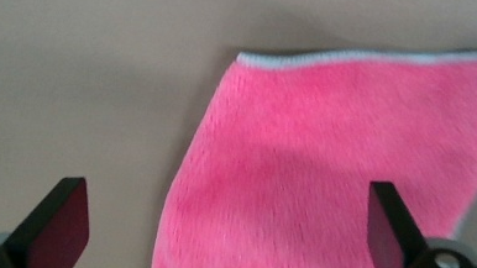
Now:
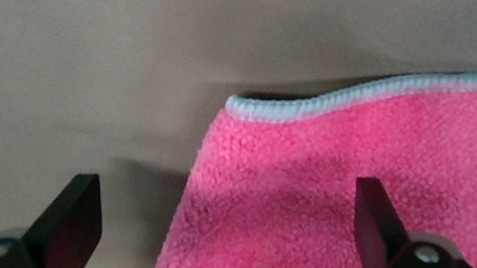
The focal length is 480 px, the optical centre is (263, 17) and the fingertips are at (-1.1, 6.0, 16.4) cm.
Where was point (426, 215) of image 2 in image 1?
[356, 136]
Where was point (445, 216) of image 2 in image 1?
[367, 138]
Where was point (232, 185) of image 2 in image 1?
[237, 108]
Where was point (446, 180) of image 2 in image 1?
[369, 115]
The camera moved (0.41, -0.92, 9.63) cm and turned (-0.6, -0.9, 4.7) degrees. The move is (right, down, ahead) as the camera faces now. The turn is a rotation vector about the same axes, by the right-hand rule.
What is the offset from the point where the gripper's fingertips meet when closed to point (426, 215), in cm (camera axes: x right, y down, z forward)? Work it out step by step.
In image 1: (356, 136)
Lens distortion: small
With the camera's turn undone = (356, 136) rotated by (0.6, 0.9, -4.7) degrees = (373, 123)
Disparity in y = 123 − 215 = -92 px
Pixels from centre = 123 − 17 = 106 px
Depth = (focal length × move down − pixels from centre × move ahead) / disparity = (480 × (-0.92) − 106 × 9.63) / (-92) = (-441.6 − 1020.78) / (-92) = -1462.38 / (-92) = 15.9 cm
Right of the camera = (x − centre x) × depth / focal length = (426 − 263) × 15.9 / 480 = 5.4 cm
Down from the camera = (y − centre y) × depth / focal length = (215 − 17) × 15.9 / 480 = 6.6 cm
From the fingertips = (right, down, depth) − fingertips = (5.4, 6.6, 15.9) − (-1.1, 6.0, 16.4) = (6.5, 0.6, -0.5) cm
If I closed now, would that point be between the fingertips? no
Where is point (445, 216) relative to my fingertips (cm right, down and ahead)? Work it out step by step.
In image 1: (367, 138)
Lens distortion: small
With the camera's turn undone = (367, 138) rotated by (0.6, 0.9, -4.7) degrees = (384, 124)
Disparity in y = 124 − 216 = -92 px
Pixels from centre = 124 − 17 = 107 px
Depth = (focal length × move down − pixels from centre × move ahead) / disparity = (480 × (-0.92) − 107 × 9.63) / (-92) = (-441.6 − 1030.41) / (-92) = -1472.01 / (-92) = 16.0 cm
Right of the camera = (x − centre x) × depth / focal length = (445 − 263) × 16.0 / 480 = 6.1 cm
Down from the camera = (y − centre y) × depth / focal length = (216 − 17) × 16.0 / 480 = 6.6 cm
From the fingertips = (right, down, depth) − fingertips = (6.1, 6.6, 16.0) − (-1.1, 6.0, 16.4) = (7.2, 0.6, -0.4) cm
If I closed now, would that point be between the fingertips? no
